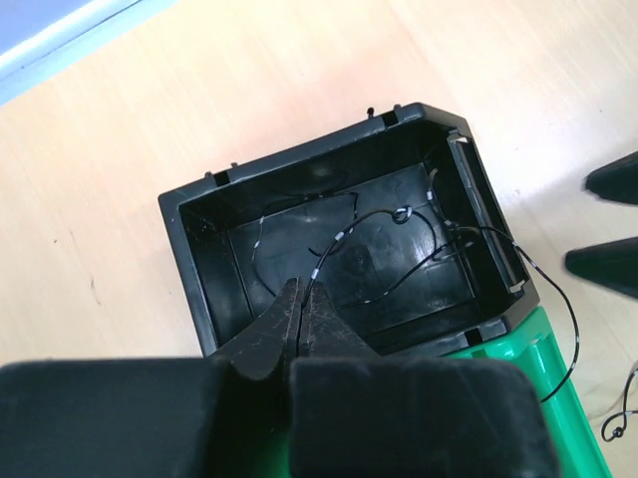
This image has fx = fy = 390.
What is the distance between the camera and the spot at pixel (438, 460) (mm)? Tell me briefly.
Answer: In camera coordinates, the spot at pixel (438, 460) has a depth of 29 millimetres.
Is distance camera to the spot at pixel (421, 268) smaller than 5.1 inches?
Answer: nope
